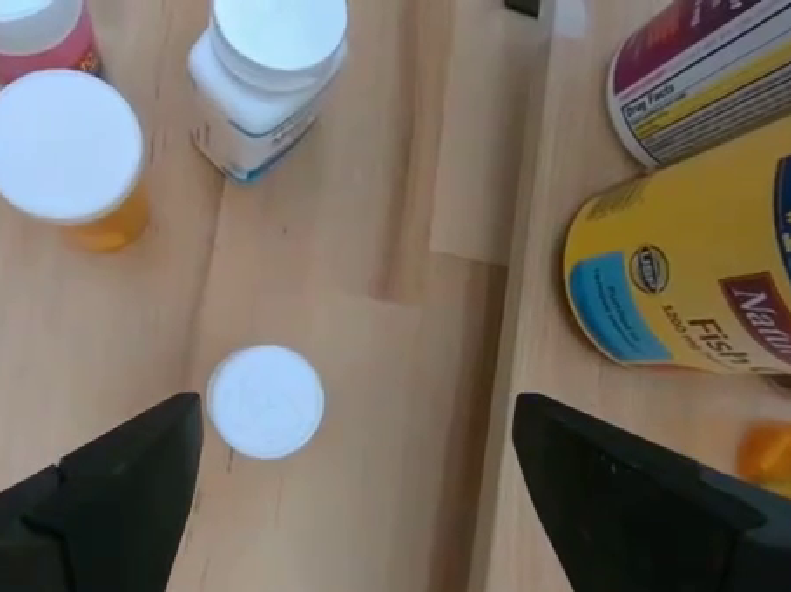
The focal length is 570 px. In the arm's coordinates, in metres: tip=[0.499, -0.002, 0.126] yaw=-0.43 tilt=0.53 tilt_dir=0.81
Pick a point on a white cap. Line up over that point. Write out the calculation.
White cap: at (61, 129)
Going straight down, the gripper lands at: (309, 406)
Gap right in the picture ≈ -0.073 m
Gap up in the picture ≈ 0.078 m
Picture right, in the arm's axes = (cos(yaw), sin(yaw)) = (cos(-0.43), sin(-0.43)) = (0.909, -0.417)
Picture up, in the arm's axes = (-sin(yaw), cos(yaw)) = (0.417, 0.909)
Move = gap right × picture right + gap up × picture up = -0.073 × (0.909, -0.417) + 0.078 × (0.417, 0.909) = (-0.034, 0.101) m
Goal = tip + move = (0.499, -0.002) + (-0.034, 0.101) = (0.465, 0.099) m
Distance to move = √((-0.034)² + 0.101²) = 0.107 m
Already lined up (within 0.02 m)? 0.107 ≥ 0.02, so no
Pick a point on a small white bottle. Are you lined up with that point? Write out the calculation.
Small white bottle: at (267, 58)
Going straight down, the gripper lands at: (309, 406)
Gap right in the picture ≈ -0.016 m
Gap up in the picture ≈ 0.098 m
Picture right, in the arm's axes = (cos(yaw), sin(yaw)) = (cos(-0.43), sin(-0.43)) = (0.909, -0.417)
Picture up, in the arm's axes = (-sin(yaw), cos(yaw)) = (0.417, 0.909)
Move = gap right × picture right + gap up × picture up = -0.016 × (0.909, -0.417) + 0.098 × (0.417, 0.909) = (0.026, 0.096) m
Goal = tip + move = (0.499, -0.002) + (0.026, 0.096) = (0.525, 0.094) m
Distance to move = √(0.026² + 0.096²) = 0.099 m
Lined up (within 0.02 m)? 0.099 ≥ 0.02, so no
